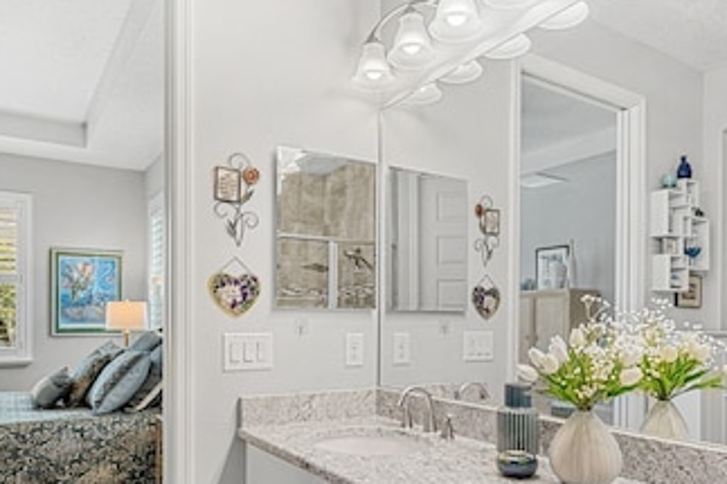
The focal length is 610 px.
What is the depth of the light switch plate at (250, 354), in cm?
196.4
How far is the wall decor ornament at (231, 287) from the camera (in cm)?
193.9
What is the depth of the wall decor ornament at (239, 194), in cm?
193.8
